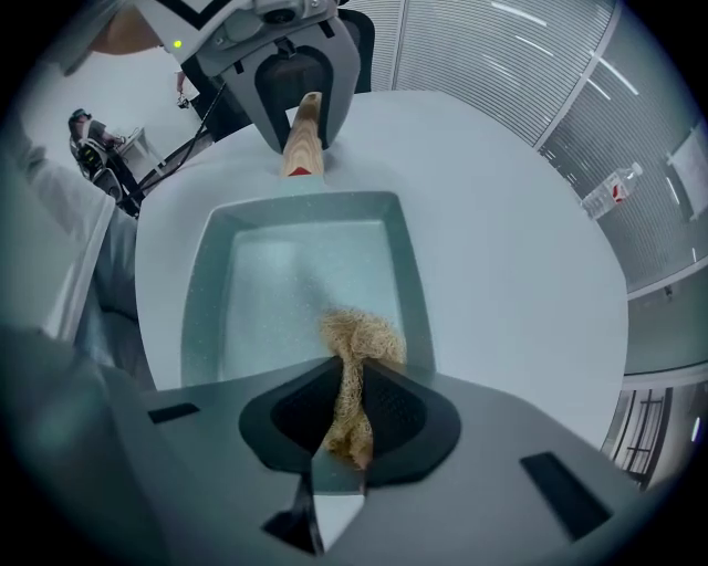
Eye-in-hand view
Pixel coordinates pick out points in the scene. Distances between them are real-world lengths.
Measure how far the spot at pixel 322,213 and the spot at pixel 383,387 are from each other.

Approx. 12.7 centimetres.

Which is nearest the camera out of the spot at pixel 417,165 and the spot at pixel 294,325?

The spot at pixel 294,325.

Judge whether the spot at pixel 322,213 lies more than 7 centimetres away from the camera.

Yes.

I want to know how far the spot at pixel 357,259 is from the spot at pixel 417,165.

Approx. 15.2 centimetres.

In terms of distance from the camera, does the spot at pixel 357,259 exceed the spot at pixel 395,127?

No.

At what distance from the camera does the spot at pixel 398,206 appear?

Approx. 10.8 centimetres.

Does the spot at pixel 383,387 lie beyond 10 centimetres of the camera?

No.

Determine the distance from the spot at pixel 294,325 to the spot at pixel 398,206.

Approx. 11.3 centimetres.

